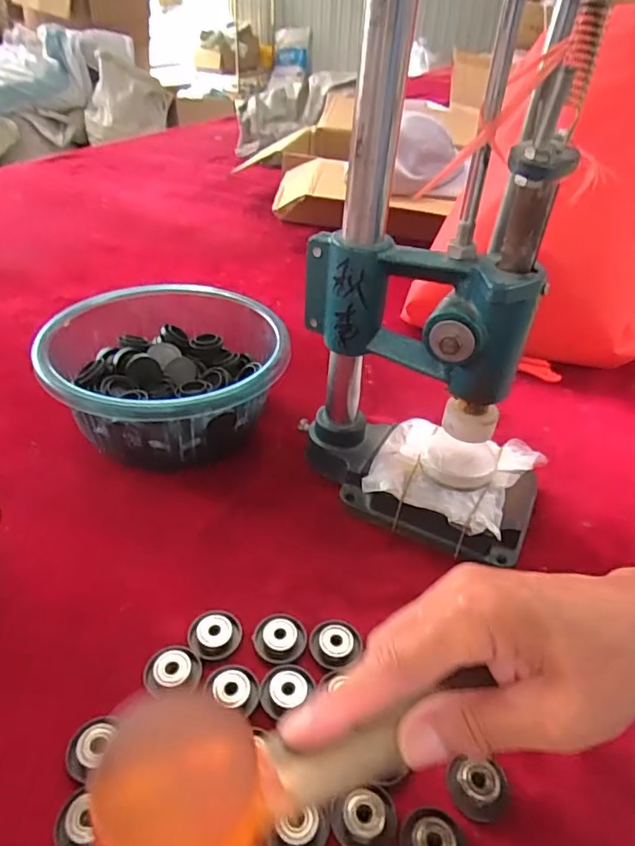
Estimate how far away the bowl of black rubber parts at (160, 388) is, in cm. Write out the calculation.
Opposite edges: (30, 364), (288, 364)
Physical span ≈ 23.9 cm
Apparent span = 288 - 30 = 258 px
Focal length ≈ 550 px
Depth = focal length × physical span / apparent span = 550 × 23.9 / 258 = 50.9 cm
